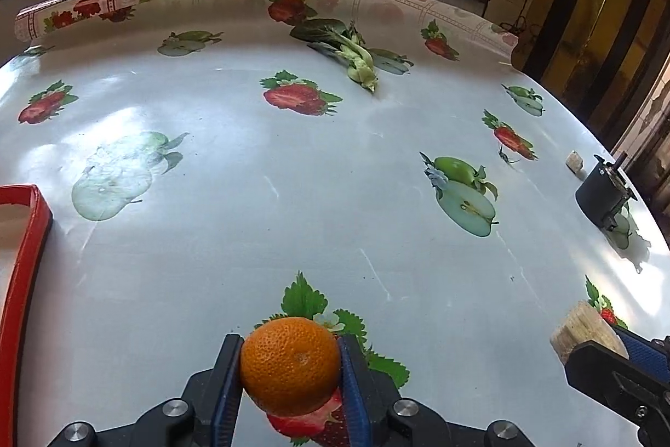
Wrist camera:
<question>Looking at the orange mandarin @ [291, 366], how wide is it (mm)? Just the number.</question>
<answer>33</answer>
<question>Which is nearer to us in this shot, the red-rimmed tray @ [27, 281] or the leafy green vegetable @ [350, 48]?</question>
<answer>red-rimmed tray</answer>
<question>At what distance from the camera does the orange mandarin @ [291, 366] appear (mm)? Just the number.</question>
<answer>100</answer>
